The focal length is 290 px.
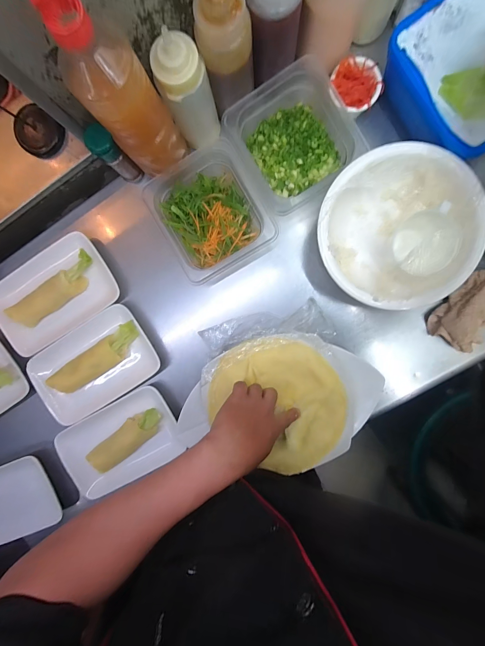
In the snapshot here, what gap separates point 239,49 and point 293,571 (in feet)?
1.750

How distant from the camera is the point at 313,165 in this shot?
446 millimetres

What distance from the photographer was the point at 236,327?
1.605 ft

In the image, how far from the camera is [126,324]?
1.642 feet

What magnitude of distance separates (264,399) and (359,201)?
1.097 ft

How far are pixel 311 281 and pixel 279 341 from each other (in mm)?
117

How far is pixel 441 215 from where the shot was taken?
0.393 m

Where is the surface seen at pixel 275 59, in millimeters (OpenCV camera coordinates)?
(46, -372, 409)

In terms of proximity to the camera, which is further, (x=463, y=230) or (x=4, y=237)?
(x=4, y=237)

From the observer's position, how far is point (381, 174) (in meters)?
0.410

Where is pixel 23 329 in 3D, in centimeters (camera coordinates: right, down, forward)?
(-39.3, 1.1, 52.0)

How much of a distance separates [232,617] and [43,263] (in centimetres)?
53.9

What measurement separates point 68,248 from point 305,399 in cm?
46.4

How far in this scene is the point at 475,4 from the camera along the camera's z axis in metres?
0.372

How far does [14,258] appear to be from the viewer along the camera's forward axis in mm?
529

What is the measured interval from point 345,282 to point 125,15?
15.44 inches

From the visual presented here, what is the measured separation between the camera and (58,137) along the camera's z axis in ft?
1.407

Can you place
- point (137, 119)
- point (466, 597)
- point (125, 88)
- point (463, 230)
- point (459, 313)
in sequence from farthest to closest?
point (459, 313) > point (463, 230) > point (137, 119) > point (125, 88) > point (466, 597)

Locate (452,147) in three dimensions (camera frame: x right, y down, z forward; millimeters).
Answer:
(283, -237, 390)

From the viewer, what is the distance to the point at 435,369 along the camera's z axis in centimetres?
47.8

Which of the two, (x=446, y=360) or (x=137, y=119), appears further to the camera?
(x=446, y=360)

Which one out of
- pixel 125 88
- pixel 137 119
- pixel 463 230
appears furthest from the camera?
pixel 463 230

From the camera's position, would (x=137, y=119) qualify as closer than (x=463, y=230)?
Yes
